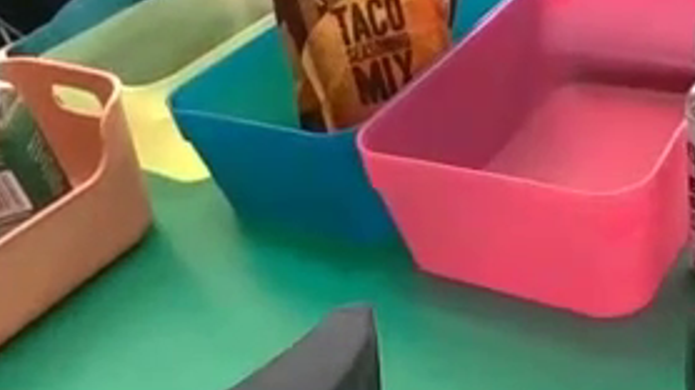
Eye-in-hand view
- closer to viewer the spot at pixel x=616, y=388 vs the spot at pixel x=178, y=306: spot at pixel x=616, y=388
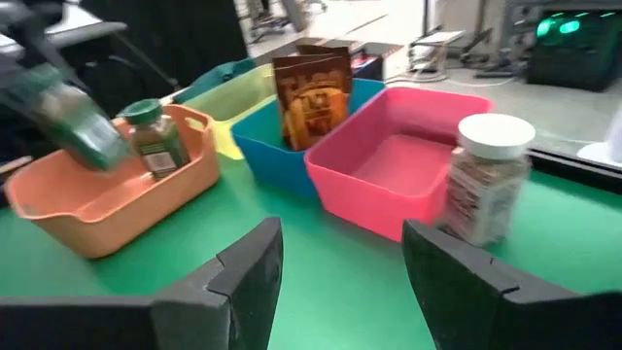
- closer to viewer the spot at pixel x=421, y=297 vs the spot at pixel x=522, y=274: spot at pixel x=522, y=274
